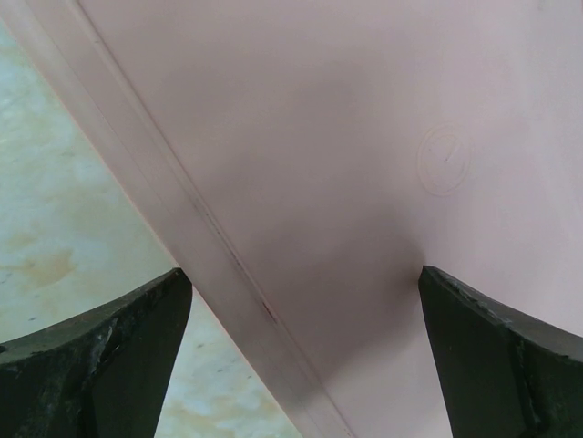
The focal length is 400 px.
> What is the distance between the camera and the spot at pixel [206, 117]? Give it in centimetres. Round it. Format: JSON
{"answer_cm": 12}
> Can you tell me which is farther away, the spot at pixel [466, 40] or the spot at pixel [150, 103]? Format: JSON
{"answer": "spot at pixel [466, 40]"}
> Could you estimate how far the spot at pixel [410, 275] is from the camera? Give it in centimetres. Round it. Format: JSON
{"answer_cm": 16}
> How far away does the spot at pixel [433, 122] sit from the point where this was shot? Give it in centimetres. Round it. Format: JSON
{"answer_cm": 15}
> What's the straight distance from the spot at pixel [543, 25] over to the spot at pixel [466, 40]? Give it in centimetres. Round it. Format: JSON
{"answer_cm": 4}
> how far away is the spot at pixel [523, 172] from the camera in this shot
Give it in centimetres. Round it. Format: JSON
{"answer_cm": 17}
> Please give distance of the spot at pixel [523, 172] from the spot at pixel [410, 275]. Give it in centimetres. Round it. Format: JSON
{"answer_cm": 7}
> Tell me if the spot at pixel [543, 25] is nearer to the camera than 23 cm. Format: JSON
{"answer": true}
